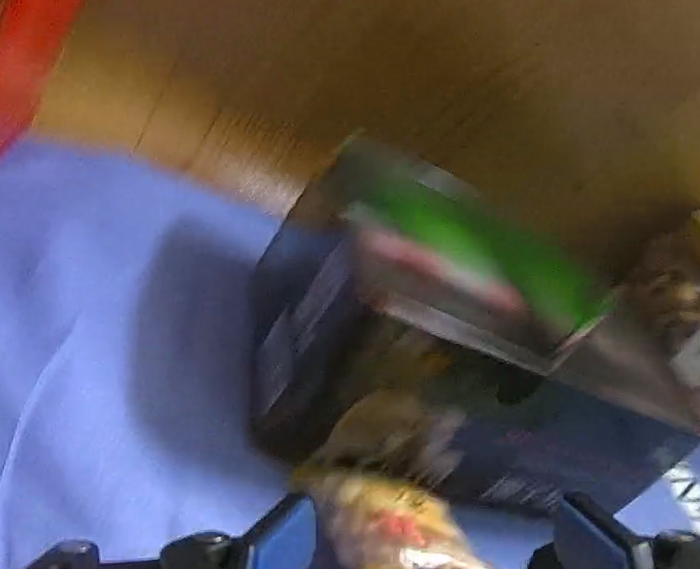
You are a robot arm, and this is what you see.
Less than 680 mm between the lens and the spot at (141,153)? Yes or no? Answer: yes
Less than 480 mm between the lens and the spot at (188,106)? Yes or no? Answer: yes
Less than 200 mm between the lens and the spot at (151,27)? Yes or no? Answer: no
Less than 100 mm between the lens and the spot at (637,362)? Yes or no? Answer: no
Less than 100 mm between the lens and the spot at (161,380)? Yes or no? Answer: no
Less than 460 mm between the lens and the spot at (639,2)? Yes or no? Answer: yes
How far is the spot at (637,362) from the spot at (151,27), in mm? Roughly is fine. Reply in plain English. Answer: About 309 mm.
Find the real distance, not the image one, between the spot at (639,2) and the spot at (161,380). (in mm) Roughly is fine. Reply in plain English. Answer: Roughly 310 mm in a straight line.
